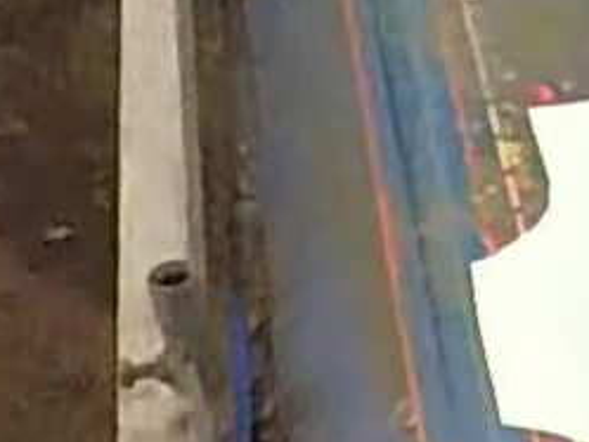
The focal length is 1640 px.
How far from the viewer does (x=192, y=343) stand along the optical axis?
2.239 ft

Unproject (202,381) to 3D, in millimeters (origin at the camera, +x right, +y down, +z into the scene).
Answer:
(-37, 66, 680)

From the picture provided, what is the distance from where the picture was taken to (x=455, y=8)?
0.898 metres

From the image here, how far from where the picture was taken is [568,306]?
0.700m

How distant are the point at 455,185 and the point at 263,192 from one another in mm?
162

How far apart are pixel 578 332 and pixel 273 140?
0.977 feet

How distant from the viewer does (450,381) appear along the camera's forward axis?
0.682 metres

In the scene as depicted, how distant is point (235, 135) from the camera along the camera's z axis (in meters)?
0.946

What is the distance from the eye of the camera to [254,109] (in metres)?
0.957

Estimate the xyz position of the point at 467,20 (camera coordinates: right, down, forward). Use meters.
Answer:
(0.093, -0.108, 0.888)

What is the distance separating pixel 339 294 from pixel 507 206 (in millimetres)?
92

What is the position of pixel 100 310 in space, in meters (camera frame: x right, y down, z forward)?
(-0.233, 0.110, 2.053)

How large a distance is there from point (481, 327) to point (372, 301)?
7.8cm

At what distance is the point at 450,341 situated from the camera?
2.295 ft

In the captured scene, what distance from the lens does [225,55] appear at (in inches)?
39.01

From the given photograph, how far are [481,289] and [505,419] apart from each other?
77 millimetres

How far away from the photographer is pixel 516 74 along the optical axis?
2.744 feet

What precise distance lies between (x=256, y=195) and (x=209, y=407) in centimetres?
24.3
